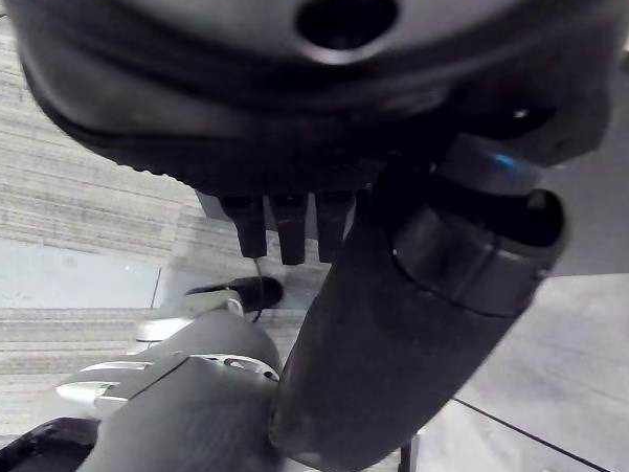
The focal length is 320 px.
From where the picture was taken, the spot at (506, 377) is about five hundred fifteen millimetres away.
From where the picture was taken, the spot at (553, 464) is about three hundred ninety-seven millimetres away.
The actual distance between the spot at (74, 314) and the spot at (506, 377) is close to eight hundred three millimetres.
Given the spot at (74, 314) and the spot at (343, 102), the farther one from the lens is the spot at (74, 314).
